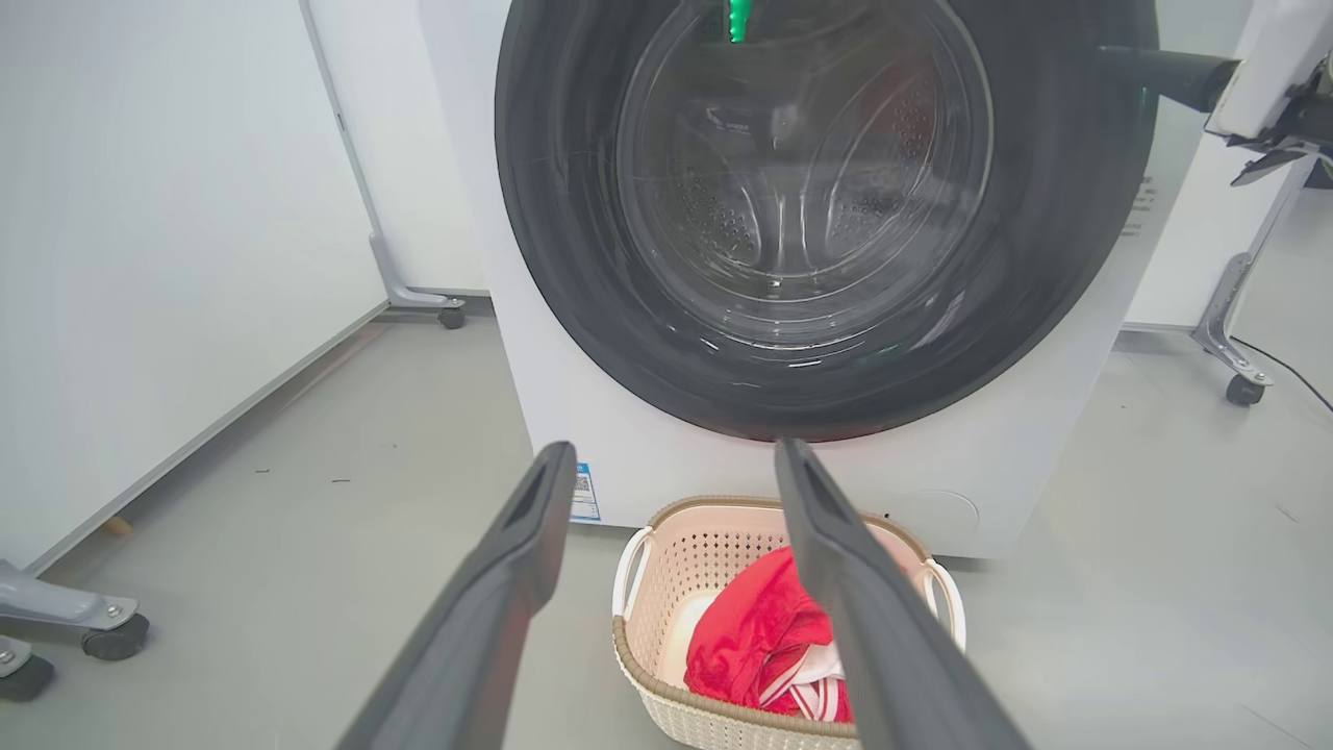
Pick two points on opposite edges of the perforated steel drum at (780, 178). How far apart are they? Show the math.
True size ~ 28.7 cm
Edge pixels: (621, 178), (985, 178)
Size in the image = 985 - 621 = 364 px
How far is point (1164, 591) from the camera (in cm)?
56.3
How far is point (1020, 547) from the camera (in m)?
0.625
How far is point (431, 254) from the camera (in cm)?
113.8
